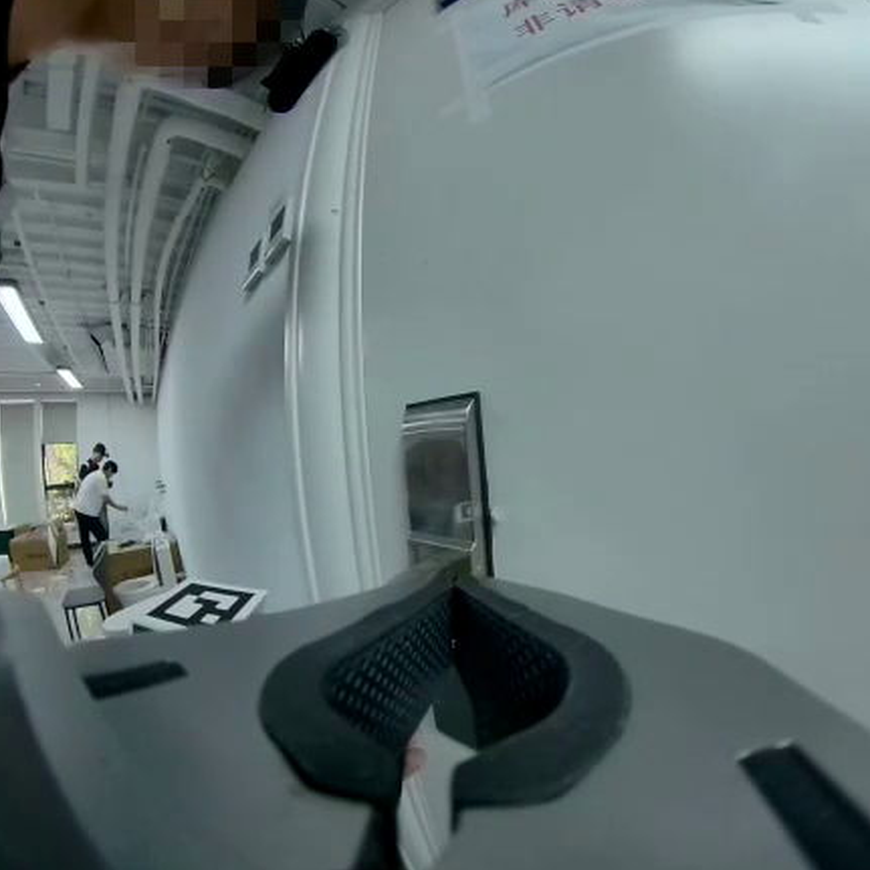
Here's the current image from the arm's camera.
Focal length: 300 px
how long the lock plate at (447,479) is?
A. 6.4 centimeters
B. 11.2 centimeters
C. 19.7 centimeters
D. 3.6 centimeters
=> B.
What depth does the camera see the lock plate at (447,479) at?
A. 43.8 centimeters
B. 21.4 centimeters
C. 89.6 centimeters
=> B.
